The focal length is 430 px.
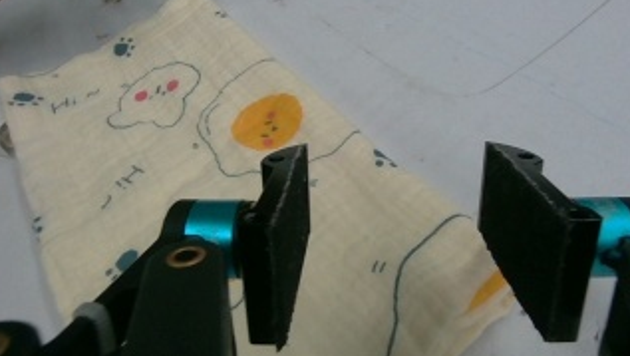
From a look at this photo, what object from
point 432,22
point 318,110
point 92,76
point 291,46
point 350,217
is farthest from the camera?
point 92,76

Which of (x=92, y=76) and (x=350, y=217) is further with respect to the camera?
(x=92, y=76)

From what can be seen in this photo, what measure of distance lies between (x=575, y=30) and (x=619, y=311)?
19.2cm

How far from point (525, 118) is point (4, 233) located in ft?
0.847

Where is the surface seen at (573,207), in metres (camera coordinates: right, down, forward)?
(0.045, 0.005, 0.071)

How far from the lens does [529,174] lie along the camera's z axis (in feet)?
0.275

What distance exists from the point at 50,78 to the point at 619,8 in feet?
1.163

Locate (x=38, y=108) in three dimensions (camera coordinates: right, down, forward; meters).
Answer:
(-0.177, -0.045, 0.292)

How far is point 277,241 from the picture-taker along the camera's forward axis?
0.075 meters

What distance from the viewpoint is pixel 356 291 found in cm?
16.0

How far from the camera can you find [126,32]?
0.321 m

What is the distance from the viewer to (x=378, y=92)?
21.8cm

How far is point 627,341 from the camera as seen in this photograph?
62 millimetres

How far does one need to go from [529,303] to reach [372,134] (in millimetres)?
132

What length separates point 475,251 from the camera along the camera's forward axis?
0.496 feet

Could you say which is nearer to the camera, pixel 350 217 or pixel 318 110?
pixel 350 217

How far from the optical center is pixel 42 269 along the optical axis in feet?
0.684

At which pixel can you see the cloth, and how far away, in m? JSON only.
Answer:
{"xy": [179, 134], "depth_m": 0.239}
